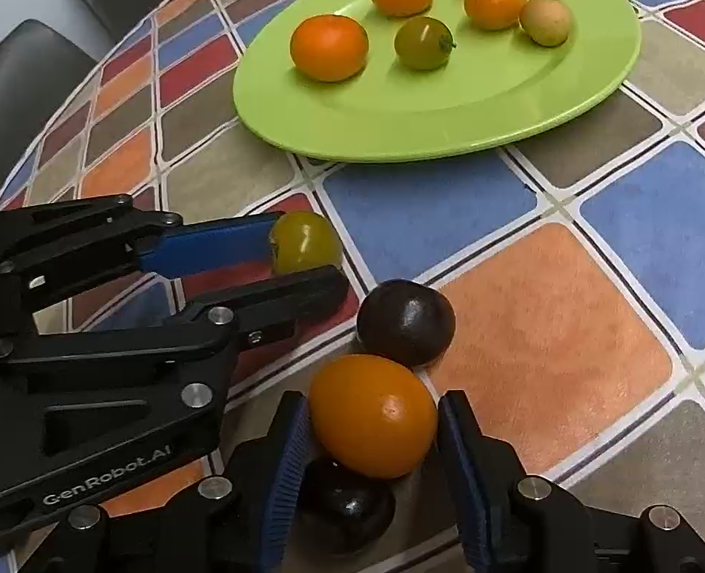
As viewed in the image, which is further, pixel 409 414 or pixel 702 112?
pixel 702 112

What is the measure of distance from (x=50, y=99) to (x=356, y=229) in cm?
80.2

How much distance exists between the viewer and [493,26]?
19.9cm

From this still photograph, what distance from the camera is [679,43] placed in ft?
0.56

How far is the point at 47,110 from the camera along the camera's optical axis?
64.4 cm

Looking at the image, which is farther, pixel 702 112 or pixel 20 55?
pixel 20 55

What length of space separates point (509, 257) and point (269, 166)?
124 millimetres

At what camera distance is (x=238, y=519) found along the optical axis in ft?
0.24

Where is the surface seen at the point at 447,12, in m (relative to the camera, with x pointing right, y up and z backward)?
(0.055, 0.164, -0.229)

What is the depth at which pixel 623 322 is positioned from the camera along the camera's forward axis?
12.4 centimetres

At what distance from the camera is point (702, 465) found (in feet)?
0.31

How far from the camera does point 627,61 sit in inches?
5.83

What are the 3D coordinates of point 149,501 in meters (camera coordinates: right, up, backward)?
(-0.078, -0.082, -0.146)

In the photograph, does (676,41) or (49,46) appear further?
(49,46)

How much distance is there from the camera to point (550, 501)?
0.07 meters

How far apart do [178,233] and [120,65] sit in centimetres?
38.5

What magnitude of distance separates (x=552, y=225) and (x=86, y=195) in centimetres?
28.8
